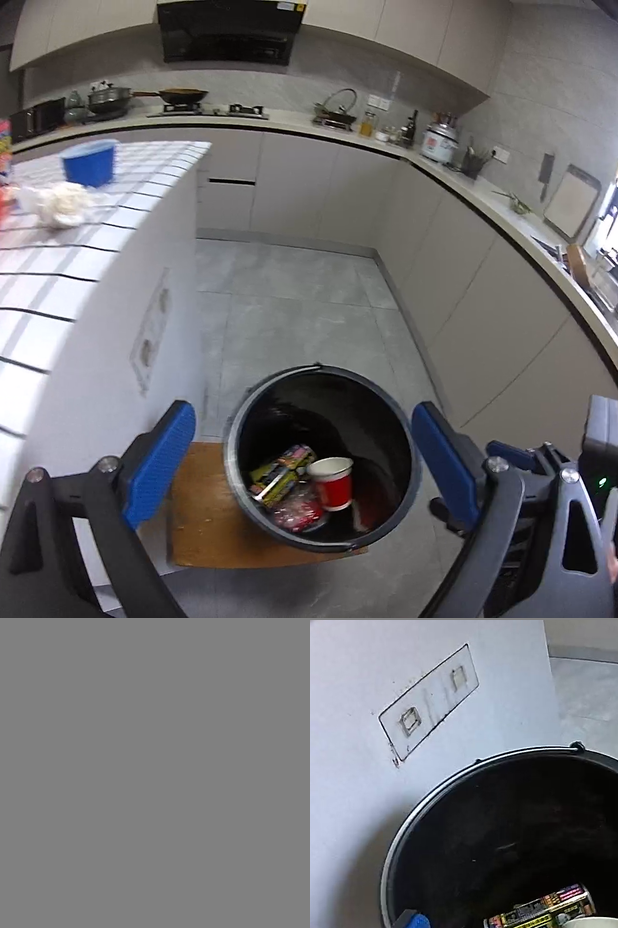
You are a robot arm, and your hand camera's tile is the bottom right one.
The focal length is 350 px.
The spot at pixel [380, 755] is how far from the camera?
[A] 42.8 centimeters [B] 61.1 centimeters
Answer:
A
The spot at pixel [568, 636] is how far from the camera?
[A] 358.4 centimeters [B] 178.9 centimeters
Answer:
B
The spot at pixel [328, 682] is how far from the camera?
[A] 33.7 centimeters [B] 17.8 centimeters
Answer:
A
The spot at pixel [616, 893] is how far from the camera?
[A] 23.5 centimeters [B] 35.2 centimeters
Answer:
B
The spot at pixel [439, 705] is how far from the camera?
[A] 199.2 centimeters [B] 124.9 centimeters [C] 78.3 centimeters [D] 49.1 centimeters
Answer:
D
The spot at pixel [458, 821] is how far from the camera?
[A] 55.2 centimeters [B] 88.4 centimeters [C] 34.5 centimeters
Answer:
C
